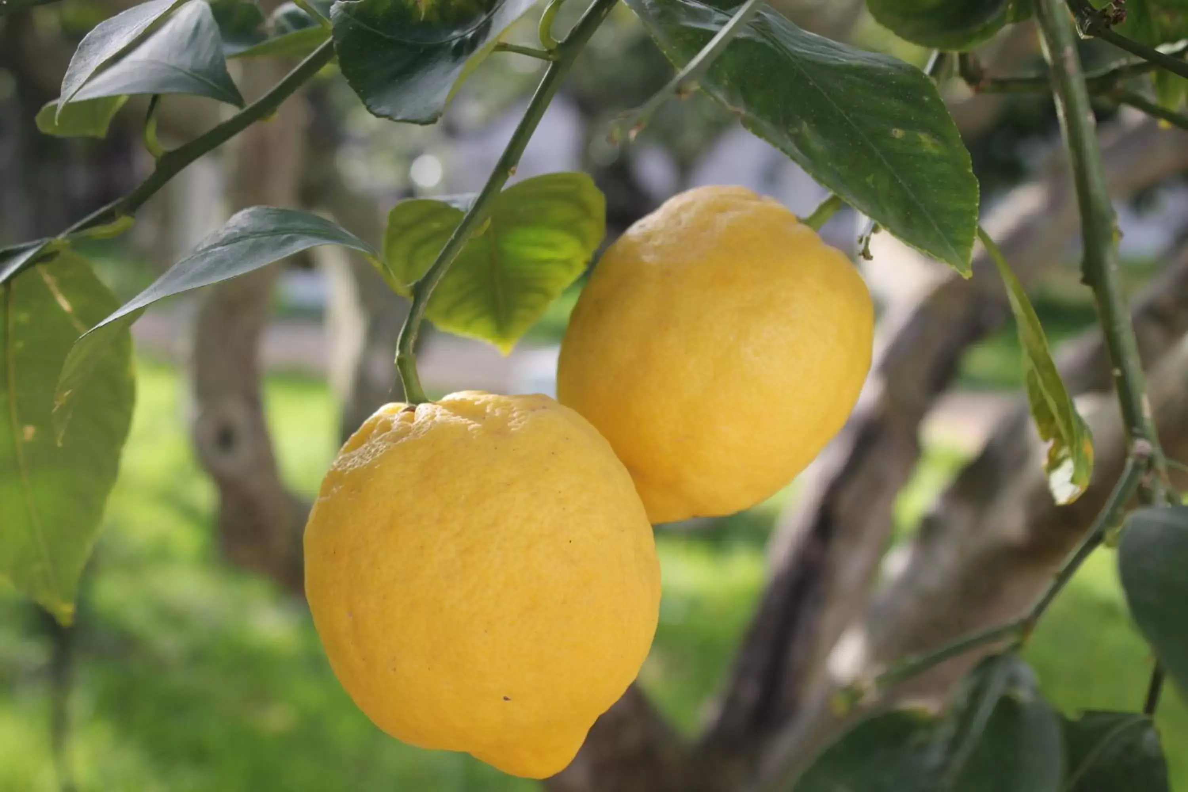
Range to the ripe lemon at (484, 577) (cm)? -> 40.5cm.
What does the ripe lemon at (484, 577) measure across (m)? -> 0.082m.
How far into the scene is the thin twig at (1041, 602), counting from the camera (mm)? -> 453mm.
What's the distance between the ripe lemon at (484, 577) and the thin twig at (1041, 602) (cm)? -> 15.0cm.
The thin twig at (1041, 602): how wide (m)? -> 0.004m.
